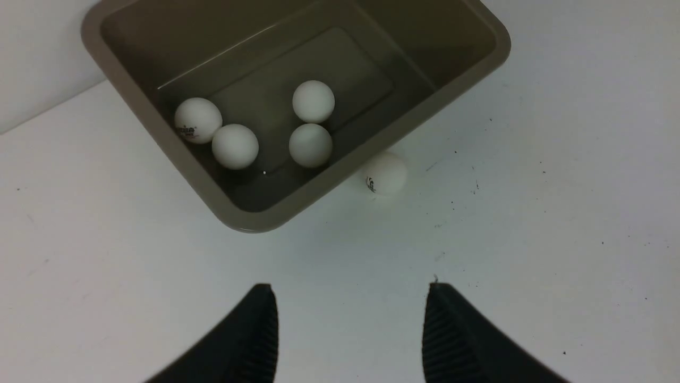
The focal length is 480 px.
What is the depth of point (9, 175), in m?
0.40
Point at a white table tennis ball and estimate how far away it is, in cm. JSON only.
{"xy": [197, 113], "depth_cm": 40.8}
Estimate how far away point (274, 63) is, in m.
0.49
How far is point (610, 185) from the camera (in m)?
0.51
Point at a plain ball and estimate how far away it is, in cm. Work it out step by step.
Location: (235, 140)
Opposite edges: (212, 147), (258, 147)
Apparent size = 258 - 212 = 46 px
Actual size ~ 4.0 cm
Depth = focal length * actual size / apparent size = 480 * 4.0 / 46 = 41.7 cm
